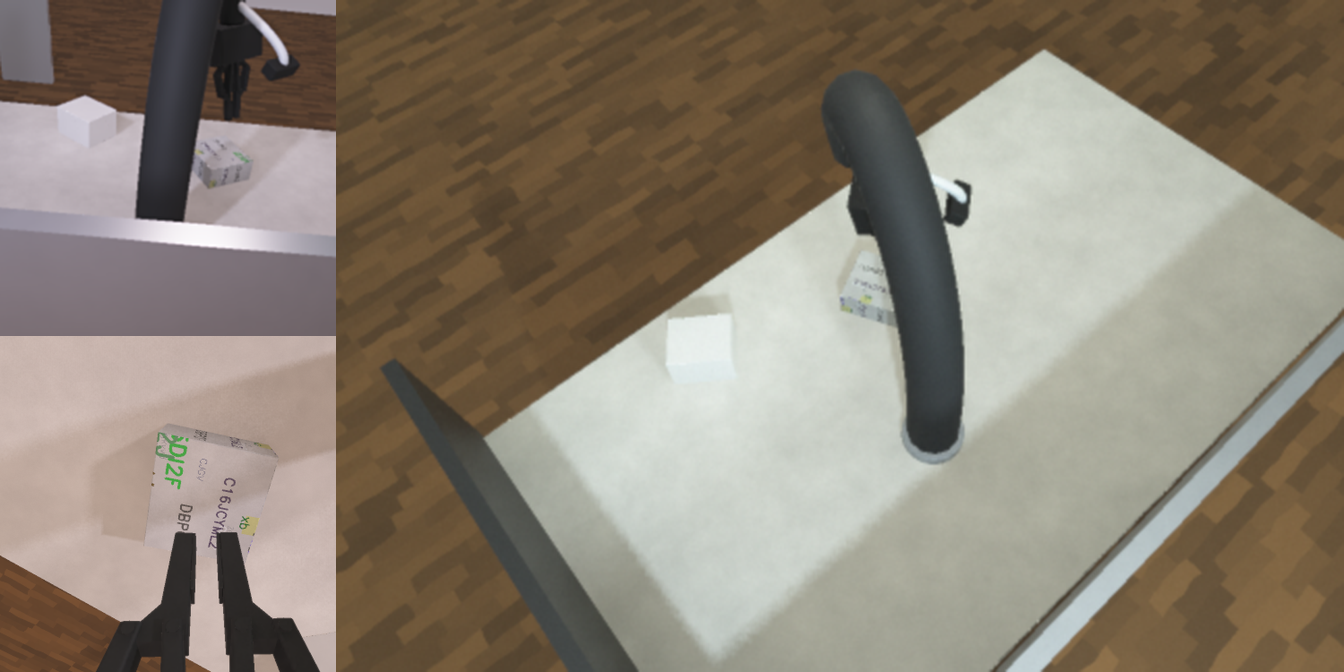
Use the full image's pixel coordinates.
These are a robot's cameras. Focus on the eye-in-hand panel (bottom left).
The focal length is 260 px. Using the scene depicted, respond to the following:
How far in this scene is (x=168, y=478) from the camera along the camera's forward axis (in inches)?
8.31

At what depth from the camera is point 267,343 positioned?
195 mm

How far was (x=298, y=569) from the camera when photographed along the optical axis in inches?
11.09

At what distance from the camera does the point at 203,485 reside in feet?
0.69

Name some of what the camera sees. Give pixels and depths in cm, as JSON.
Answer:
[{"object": "box", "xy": [207, 488], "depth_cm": 20.9}]

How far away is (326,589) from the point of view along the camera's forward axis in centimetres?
28.7

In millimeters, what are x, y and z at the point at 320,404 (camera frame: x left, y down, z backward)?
(-132, -87, -206)

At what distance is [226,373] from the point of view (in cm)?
21.0

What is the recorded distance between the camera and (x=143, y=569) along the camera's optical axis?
0.31 meters

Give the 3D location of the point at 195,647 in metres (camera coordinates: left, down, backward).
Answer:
(-0.040, 0.191, -0.359)

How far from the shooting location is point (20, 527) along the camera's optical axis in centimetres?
31.3
